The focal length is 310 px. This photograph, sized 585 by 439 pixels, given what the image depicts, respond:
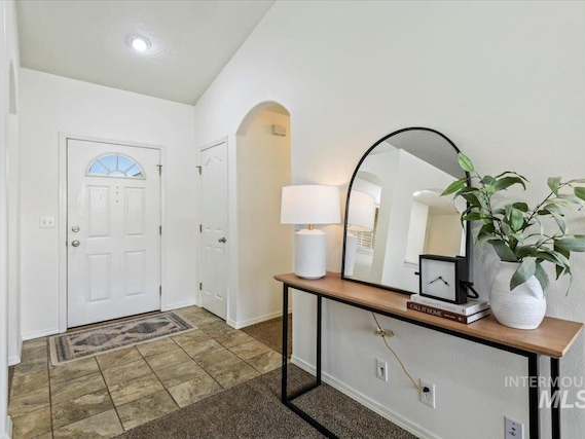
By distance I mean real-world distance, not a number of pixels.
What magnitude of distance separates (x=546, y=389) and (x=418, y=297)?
594 mm

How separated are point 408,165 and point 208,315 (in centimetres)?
295

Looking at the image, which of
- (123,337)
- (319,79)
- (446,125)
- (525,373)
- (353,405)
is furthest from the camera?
(123,337)

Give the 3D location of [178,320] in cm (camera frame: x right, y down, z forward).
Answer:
(-128, 113, 352)

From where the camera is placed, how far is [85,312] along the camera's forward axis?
340 cm

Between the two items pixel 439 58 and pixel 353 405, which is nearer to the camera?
pixel 439 58

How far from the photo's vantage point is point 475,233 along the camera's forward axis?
1310 mm

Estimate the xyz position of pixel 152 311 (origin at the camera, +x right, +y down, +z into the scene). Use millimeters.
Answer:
(-1689, 1109, 3801)

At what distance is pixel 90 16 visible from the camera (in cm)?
264

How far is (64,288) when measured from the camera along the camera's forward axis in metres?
3.26

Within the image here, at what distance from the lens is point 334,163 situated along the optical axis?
2173 millimetres

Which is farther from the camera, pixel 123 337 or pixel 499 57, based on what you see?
pixel 123 337

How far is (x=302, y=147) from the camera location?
2.44 metres

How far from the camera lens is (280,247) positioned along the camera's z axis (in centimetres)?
357

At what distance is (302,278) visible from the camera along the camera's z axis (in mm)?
2005

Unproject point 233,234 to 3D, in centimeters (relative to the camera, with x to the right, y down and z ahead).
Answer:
(-61, 16, 326)

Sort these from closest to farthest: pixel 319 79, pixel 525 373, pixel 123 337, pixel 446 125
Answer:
1. pixel 525 373
2. pixel 446 125
3. pixel 319 79
4. pixel 123 337

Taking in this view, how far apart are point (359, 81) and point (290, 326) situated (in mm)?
2438

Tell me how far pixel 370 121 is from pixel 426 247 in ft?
2.79

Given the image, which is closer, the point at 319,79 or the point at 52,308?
the point at 319,79

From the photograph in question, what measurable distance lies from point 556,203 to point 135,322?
3.78 meters

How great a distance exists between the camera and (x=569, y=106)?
116 cm

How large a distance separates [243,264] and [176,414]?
1565 mm
